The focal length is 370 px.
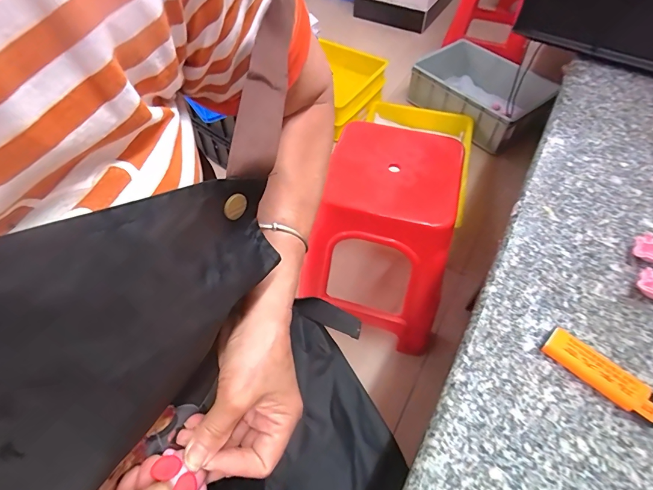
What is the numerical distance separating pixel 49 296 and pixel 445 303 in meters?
1.085

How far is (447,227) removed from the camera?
67.6cm

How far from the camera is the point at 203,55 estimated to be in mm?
181

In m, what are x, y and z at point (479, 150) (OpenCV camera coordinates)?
(0.611, -0.379, 1.482)

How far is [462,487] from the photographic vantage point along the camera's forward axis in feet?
0.772

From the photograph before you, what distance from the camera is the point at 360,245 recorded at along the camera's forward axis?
1142 millimetres

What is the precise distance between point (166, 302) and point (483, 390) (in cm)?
22.7

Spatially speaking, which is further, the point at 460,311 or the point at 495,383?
the point at 460,311

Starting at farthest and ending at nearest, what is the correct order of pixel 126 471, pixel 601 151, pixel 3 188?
pixel 601 151 → pixel 126 471 → pixel 3 188

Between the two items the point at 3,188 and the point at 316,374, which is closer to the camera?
the point at 3,188

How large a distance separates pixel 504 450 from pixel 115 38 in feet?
1.015

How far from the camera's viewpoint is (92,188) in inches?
5.87

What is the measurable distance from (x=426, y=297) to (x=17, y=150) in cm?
79.8

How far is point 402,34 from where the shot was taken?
7.129 ft

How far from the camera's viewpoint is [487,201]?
4.854ft

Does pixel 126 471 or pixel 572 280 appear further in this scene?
pixel 572 280

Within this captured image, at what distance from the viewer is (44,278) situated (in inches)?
5.52

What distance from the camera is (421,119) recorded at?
1481 millimetres

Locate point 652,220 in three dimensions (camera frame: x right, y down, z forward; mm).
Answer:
(312, -23, 357)

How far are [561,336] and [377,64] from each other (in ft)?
5.009

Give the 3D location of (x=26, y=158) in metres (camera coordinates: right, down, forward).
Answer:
(-0.101, -0.029, 0.123)

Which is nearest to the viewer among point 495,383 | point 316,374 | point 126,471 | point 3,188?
point 3,188

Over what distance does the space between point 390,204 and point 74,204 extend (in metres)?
0.619
